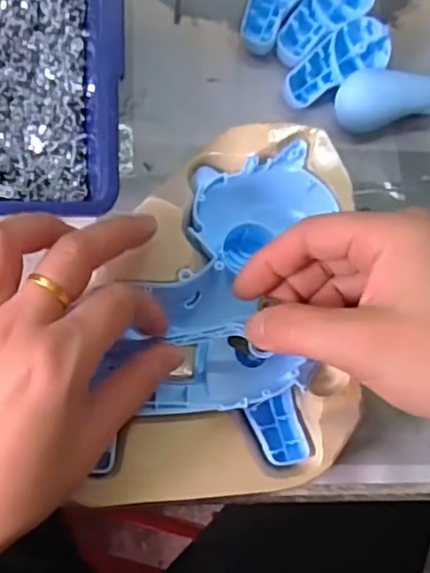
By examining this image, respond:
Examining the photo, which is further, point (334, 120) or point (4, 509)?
point (334, 120)

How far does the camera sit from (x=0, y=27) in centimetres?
32.7

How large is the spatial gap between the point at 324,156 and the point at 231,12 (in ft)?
0.414

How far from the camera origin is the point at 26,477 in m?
0.219

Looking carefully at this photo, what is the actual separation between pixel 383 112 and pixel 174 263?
16.5 centimetres

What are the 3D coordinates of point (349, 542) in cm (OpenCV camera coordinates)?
(10.6, 20.6, 48.5)

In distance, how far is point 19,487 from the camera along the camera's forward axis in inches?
8.59

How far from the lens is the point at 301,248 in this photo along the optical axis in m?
0.265

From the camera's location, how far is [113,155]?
297 millimetres

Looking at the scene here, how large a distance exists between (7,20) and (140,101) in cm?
8.3

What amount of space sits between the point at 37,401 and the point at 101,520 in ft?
2.690

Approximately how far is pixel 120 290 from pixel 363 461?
181 mm

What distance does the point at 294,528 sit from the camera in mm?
489

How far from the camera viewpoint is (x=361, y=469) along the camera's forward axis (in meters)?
0.338

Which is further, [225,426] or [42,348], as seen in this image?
[225,426]

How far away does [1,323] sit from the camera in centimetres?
22.6

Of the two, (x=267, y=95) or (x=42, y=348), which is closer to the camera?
(x=42, y=348)

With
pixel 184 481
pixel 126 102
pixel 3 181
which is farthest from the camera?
pixel 126 102

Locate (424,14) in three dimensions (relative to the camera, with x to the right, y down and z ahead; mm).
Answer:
(128, -168, 413)

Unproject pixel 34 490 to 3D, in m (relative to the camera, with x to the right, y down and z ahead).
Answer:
(-0.069, 0.078, 0.222)

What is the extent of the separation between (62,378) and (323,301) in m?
0.128

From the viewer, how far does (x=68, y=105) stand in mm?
329

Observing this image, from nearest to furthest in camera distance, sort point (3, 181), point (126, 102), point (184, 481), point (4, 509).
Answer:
1. point (4, 509)
2. point (184, 481)
3. point (3, 181)
4. point (126, 102)
